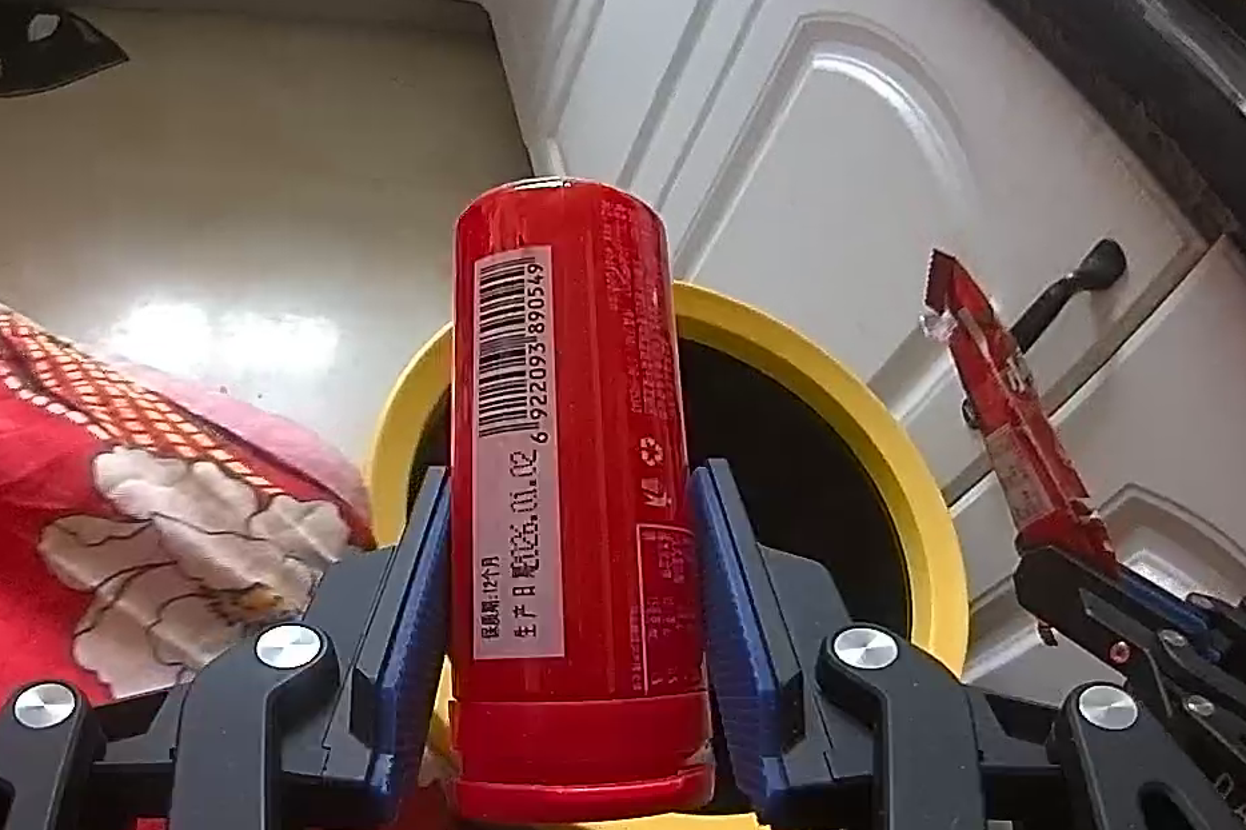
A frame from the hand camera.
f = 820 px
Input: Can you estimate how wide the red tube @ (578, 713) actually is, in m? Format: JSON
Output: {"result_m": 0.03}
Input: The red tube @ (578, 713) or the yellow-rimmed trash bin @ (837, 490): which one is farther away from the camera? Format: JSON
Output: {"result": "yellow-rimmed trash bin"}
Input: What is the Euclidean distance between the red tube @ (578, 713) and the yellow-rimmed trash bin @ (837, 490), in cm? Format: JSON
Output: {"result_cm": 35}
